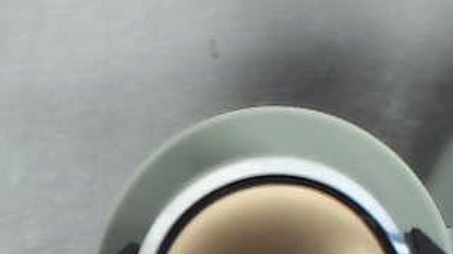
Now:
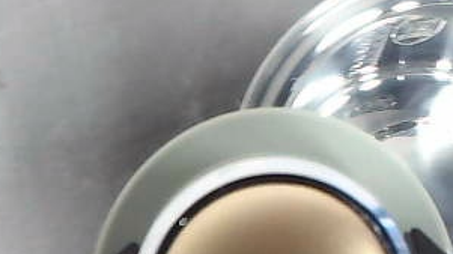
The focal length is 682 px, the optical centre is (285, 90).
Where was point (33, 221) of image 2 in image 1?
hidden
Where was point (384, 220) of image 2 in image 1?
moved
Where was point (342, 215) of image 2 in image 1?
moved
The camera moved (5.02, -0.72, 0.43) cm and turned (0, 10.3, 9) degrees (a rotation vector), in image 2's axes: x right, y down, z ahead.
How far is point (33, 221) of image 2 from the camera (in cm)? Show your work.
Same point in image 1: hidden, so can't triangulate
Depth by eye ~ 42.3 cm
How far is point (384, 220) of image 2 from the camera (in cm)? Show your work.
Same point in image 1: it moved, so can't triangulate
Depth by eye ~ 10.8 cm
